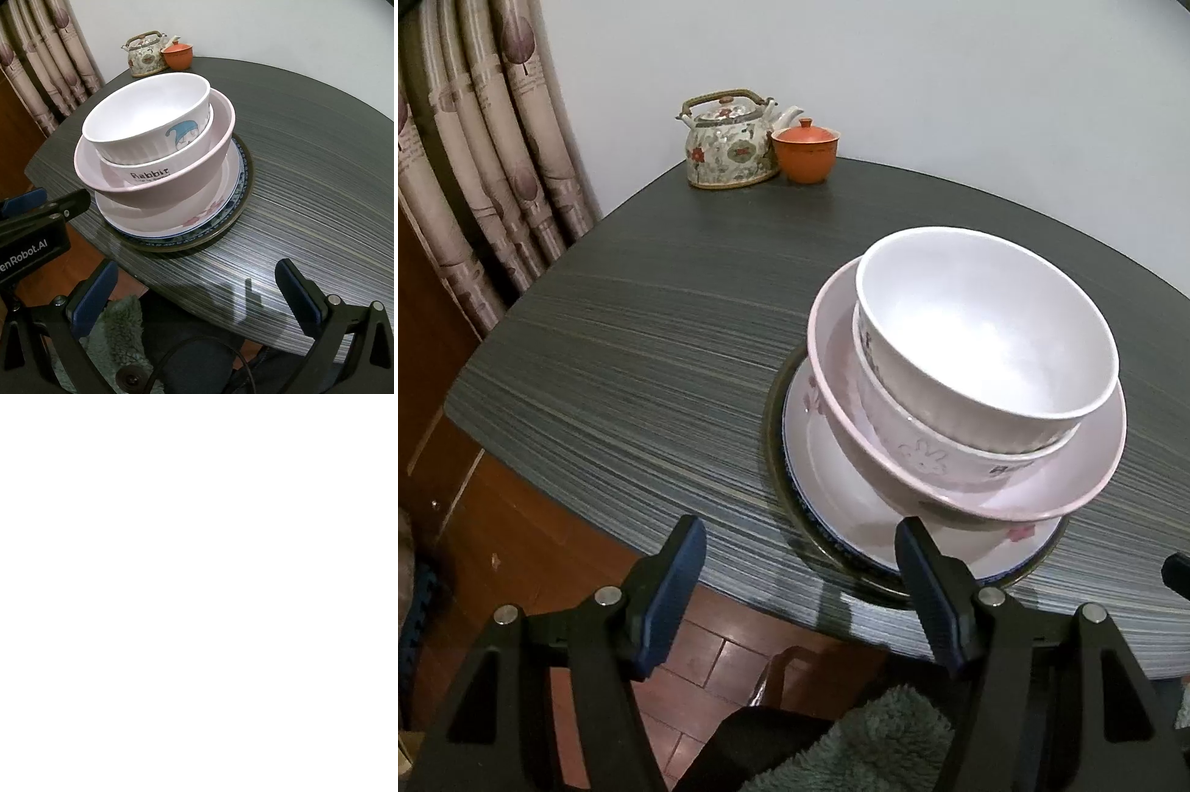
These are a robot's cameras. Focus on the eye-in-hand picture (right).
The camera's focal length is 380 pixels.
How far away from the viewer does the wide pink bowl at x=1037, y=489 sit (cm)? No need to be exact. 14 cm
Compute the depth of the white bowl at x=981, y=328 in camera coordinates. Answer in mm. 175 mm
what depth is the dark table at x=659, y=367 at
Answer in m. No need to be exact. 0.27 m
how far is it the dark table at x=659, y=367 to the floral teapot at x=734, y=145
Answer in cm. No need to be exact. 33 cm
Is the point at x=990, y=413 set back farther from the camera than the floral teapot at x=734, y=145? No
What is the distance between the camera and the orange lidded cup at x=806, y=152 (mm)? 396 mm
